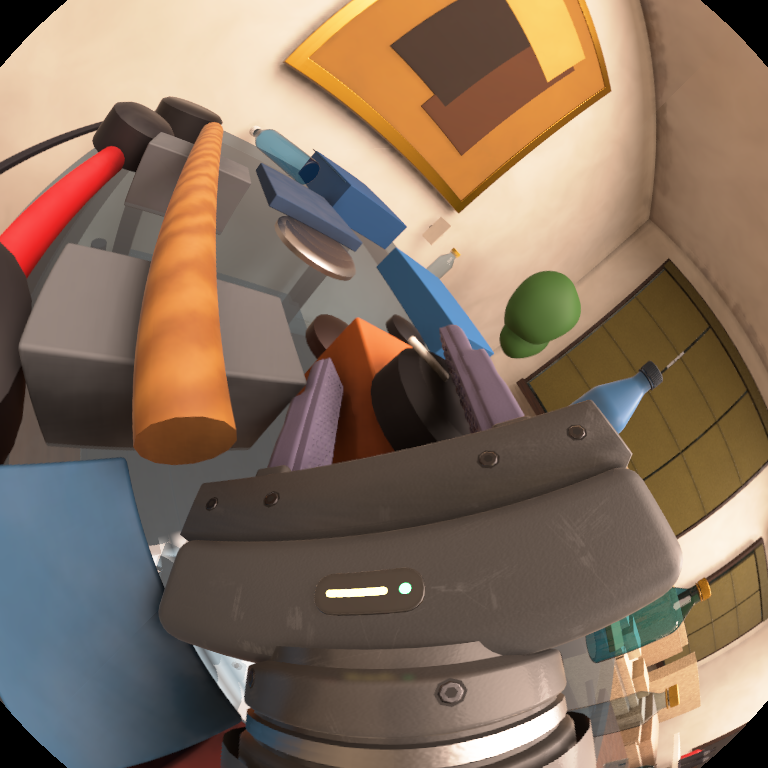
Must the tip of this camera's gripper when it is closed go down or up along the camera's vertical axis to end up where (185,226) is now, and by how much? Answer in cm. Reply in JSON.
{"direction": "up", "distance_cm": 4.8}

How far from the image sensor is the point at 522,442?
0.06m

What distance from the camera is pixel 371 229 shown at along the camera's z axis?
27.12 inches

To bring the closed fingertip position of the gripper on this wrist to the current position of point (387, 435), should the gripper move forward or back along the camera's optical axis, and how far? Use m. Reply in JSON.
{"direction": "back", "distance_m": 0.031}

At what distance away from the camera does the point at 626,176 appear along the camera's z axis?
1.30m

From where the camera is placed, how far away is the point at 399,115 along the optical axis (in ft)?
2.38

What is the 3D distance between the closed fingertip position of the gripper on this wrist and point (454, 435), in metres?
0.06

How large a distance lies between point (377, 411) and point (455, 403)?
1.38 inches

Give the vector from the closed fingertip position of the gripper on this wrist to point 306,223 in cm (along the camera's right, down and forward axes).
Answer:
(-12.2, -23.5, 25.4)

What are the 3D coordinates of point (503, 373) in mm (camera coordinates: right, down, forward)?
(1209, -106, 2870)

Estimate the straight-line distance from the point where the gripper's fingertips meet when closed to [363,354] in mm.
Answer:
14

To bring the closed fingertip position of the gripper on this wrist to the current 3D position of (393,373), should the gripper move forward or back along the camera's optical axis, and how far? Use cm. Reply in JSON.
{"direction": "back", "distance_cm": 2.5}

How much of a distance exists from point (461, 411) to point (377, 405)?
0.123 ft

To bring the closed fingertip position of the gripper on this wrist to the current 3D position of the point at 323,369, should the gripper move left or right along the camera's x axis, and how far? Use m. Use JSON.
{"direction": "left", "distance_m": 0.031}

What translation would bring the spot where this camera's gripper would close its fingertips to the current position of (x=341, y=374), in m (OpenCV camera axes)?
(-0.026, 0.007, 0.015)

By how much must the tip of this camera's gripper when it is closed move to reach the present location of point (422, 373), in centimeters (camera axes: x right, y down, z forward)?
(1.4, 0.8, -2.8)

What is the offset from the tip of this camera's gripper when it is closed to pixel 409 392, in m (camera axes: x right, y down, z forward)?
(0.008, 0.016, -0.035)

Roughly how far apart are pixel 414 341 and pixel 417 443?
1.81 inches

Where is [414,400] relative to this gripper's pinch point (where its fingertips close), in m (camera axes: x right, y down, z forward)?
(0.009, 0.019, -0.037)

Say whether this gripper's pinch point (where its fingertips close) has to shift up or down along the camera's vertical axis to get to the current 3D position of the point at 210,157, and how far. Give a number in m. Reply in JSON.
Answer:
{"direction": "up", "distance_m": 0.143}
